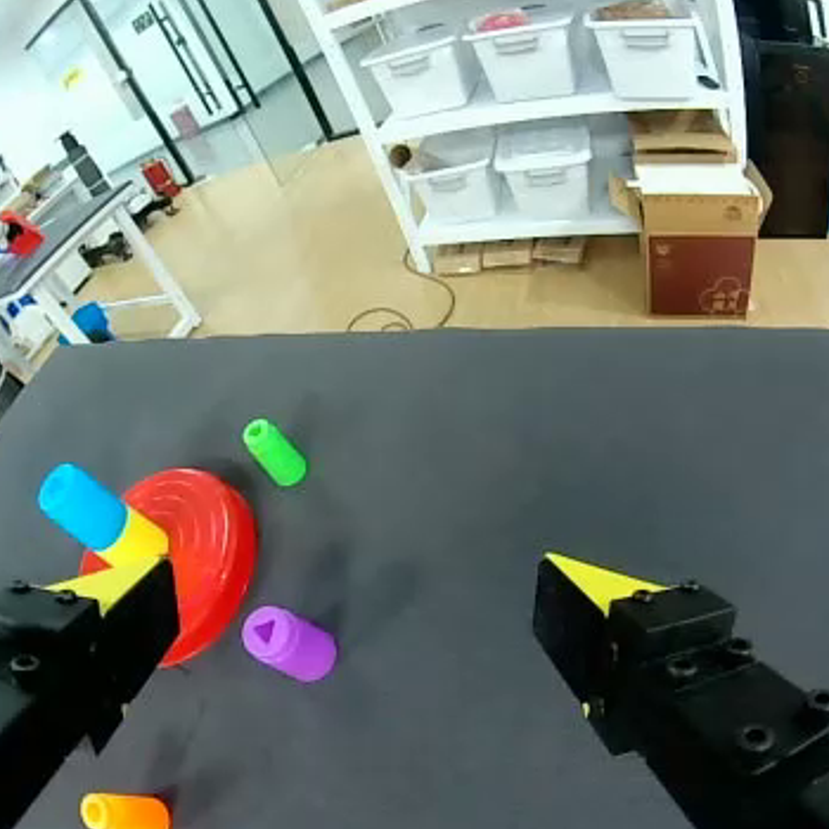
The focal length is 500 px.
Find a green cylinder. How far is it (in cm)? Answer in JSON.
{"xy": [266, 441], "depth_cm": 35.2}
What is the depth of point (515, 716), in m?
0.216
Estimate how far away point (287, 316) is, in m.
1.943
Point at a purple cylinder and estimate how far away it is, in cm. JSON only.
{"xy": [283, 640], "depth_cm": 23.8}
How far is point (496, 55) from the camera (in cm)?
116.6
